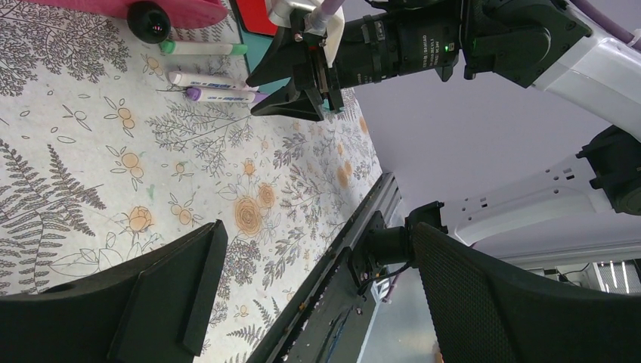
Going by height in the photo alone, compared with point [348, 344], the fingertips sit higher.
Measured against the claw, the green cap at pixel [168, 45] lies left.
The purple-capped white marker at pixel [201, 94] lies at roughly 30 cm from the camera.
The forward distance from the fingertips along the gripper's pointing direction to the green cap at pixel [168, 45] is 20 cm.
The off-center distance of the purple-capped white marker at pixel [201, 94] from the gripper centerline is 11 cm to the left.
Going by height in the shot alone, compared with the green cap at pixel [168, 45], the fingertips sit lower.
